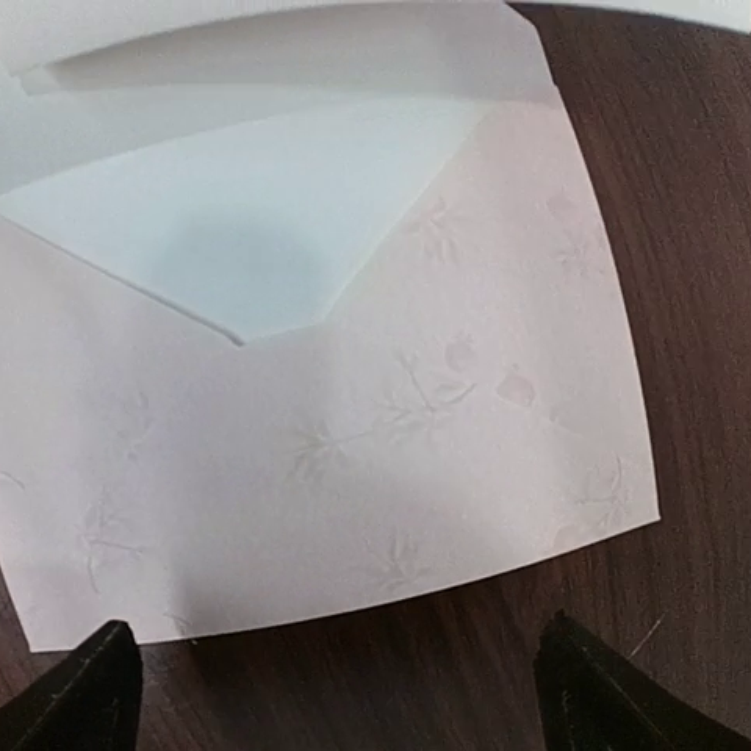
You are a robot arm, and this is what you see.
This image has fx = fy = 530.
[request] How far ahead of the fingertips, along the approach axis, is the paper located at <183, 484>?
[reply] About 2.9 centimetres
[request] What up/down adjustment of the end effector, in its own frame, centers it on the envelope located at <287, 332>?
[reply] Up: 5.0 centimetres
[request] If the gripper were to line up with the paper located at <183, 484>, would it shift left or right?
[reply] Left
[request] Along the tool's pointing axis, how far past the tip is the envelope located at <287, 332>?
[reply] About 4.3 centimetres
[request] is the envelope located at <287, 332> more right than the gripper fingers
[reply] No
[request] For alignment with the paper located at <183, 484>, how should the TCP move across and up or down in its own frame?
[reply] Left: 3.4 centimetres and up: 2.1 centimetres
